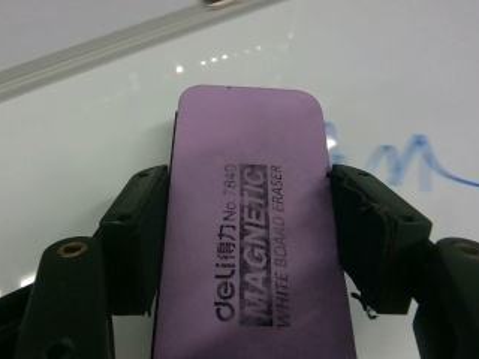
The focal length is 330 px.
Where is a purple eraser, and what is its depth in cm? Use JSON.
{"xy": [255, 299], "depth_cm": 7.6}
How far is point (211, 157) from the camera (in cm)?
9.2
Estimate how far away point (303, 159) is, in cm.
9.4
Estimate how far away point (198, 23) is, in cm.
16.8
